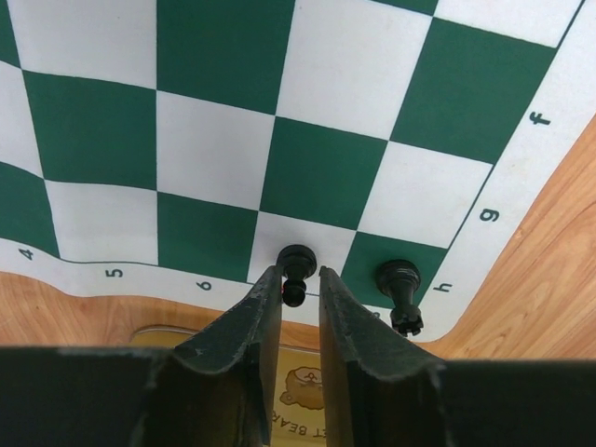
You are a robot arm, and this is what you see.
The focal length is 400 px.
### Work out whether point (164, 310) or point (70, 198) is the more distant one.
point (164, 310)

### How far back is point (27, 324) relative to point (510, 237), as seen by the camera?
4.7 cm

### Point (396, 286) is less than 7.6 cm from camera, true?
no

